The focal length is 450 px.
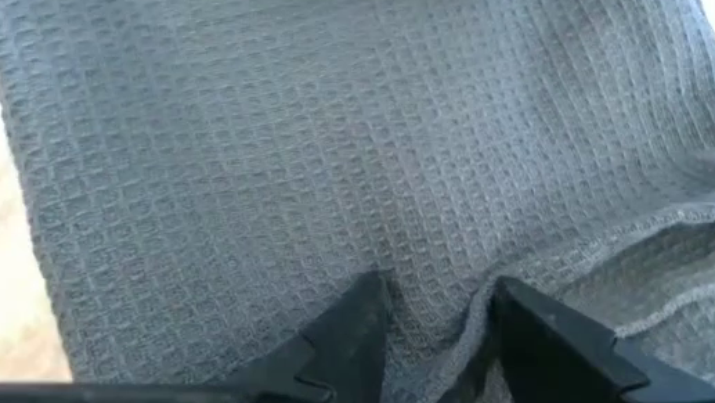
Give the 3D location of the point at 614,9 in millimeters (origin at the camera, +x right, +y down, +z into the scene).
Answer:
(69, -52, 117)

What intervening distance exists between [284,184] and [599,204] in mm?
79

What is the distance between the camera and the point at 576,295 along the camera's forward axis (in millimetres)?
106

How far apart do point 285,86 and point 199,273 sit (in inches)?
1.90

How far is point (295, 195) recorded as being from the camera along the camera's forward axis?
0.349 feet

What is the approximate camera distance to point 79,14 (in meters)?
0.111

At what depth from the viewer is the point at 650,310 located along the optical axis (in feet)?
0.336

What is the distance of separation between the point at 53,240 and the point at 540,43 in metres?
0.128

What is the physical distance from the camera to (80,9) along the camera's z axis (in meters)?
0.111

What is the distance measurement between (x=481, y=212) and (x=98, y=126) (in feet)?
0.300

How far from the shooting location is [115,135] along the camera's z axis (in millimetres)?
106

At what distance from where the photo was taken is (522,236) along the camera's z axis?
4.26 inches

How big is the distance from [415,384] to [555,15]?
10.3 cm

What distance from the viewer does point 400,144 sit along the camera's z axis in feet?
0.369

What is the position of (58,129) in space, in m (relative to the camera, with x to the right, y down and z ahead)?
(-0.067, -0.016, 0.105)

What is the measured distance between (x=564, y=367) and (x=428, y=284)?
0.042 metres

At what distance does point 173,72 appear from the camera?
0.110 m

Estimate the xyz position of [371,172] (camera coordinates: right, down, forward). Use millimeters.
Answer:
(4, -7, 110)
